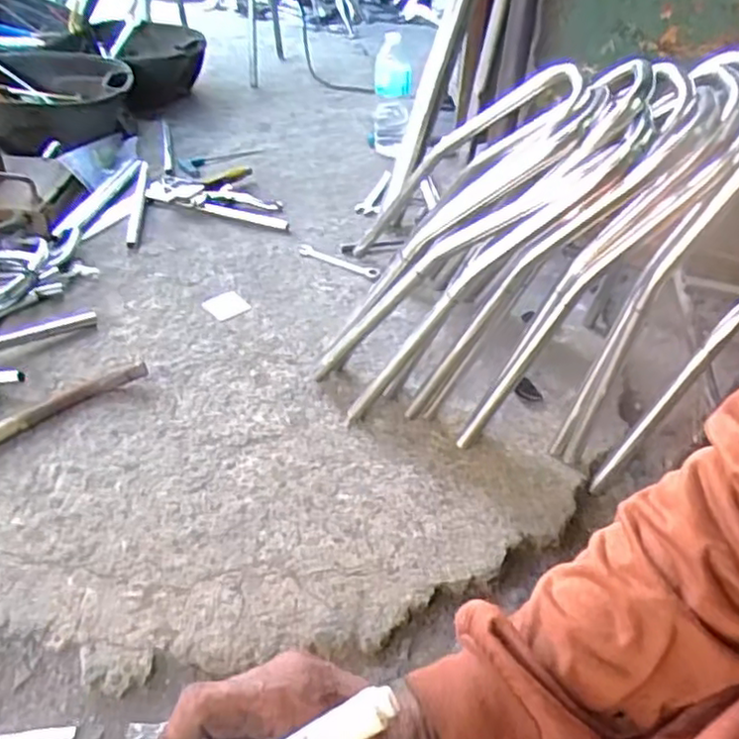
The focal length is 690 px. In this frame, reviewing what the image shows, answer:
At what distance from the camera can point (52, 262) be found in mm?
1166

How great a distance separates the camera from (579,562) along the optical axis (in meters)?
0.356

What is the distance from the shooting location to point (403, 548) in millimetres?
779

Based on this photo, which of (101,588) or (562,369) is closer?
(101,588)

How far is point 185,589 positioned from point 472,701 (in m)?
0.483

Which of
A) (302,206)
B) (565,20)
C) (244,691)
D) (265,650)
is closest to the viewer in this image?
(244,691)

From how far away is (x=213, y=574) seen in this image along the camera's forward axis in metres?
0.737

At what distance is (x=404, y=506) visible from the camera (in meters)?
0.827

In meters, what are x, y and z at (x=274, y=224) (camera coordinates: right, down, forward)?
(-0.181, -0.277, 1.313)

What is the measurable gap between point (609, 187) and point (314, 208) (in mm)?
753

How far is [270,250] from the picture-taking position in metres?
1.249

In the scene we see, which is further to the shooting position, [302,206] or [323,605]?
[302,206]

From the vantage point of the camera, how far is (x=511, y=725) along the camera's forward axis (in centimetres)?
30.9

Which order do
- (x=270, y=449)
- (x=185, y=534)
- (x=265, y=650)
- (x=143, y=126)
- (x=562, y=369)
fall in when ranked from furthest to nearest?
(x=143, y=126)
(x=562, y=369)
(x=270, y=449)
(x=185, y=534)
(x=265, y=650)

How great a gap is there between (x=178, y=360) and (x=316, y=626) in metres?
0.481

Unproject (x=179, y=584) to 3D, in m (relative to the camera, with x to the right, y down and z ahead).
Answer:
(-0.200, 0.227, 0.724)

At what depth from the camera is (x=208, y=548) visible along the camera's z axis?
0.763 m

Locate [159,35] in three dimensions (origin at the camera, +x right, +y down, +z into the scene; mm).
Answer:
(-520, -829, 1706)

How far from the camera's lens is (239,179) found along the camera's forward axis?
4.564 feet

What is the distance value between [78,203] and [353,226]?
20.28 inches

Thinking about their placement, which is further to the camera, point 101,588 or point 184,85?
point 184,85

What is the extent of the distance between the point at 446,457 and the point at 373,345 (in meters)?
0.237

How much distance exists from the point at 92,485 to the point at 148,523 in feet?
0.313
